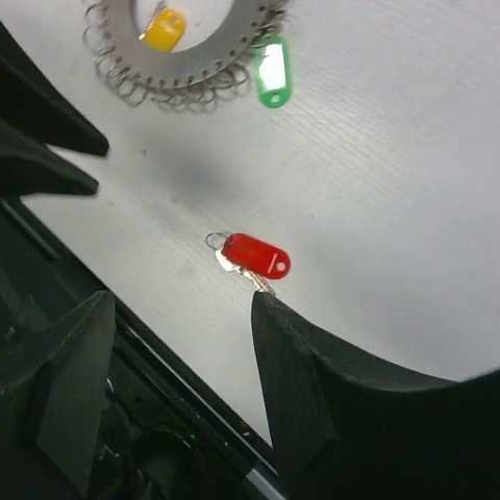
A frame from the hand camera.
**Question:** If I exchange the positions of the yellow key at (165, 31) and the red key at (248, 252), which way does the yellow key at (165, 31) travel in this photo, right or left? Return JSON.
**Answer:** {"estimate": "right"}

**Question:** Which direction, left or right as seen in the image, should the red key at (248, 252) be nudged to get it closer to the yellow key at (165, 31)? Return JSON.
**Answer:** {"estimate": "left"}

